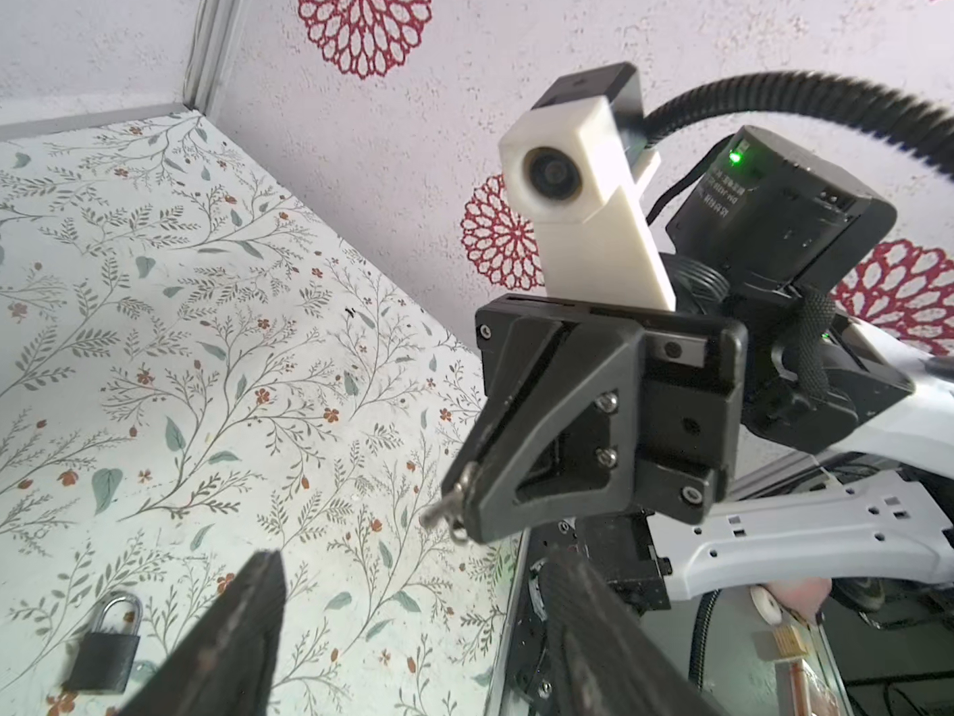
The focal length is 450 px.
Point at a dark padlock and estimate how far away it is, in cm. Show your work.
Pixel: (104, 658)
Endpoints: (83, 636), (134, 656)
Size in the image = sqrt((134 - 83)**2 + (656 - 636)**2) = 55 px
True size ~ 3.3 cm
Distance = focal length * true size / size in the image = 450 * 3.3 / 55 = 27.0 cm
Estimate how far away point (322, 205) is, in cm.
75.5
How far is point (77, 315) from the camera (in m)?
0.42
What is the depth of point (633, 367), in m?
0.16
